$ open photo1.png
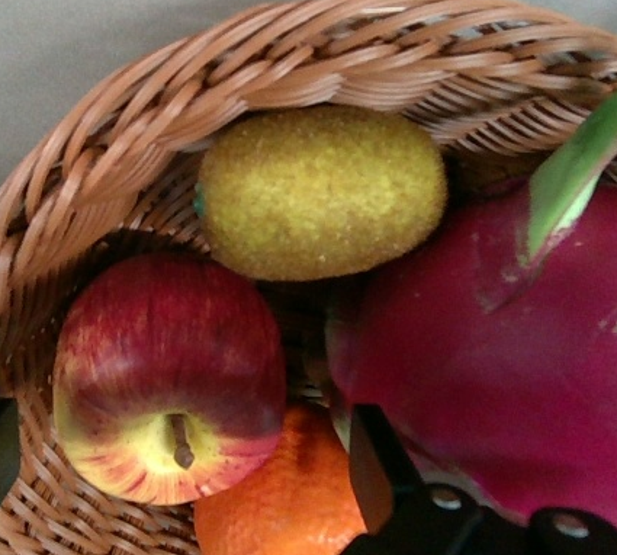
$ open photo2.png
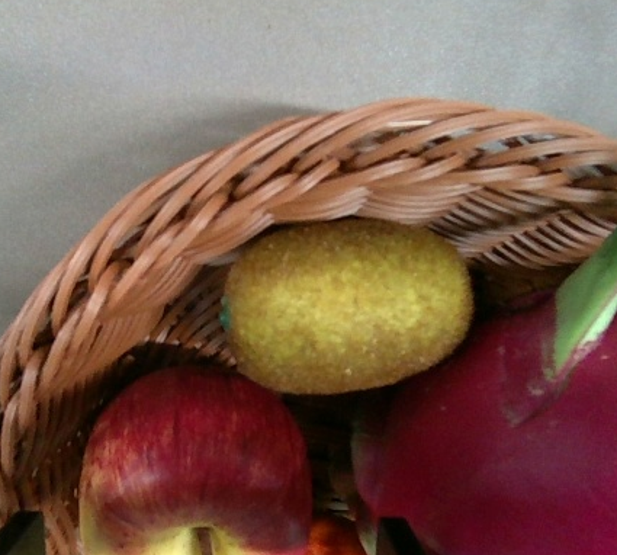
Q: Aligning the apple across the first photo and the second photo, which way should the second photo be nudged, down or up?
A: Up
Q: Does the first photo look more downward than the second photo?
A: Yes
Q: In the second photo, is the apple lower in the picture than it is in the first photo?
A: Yes
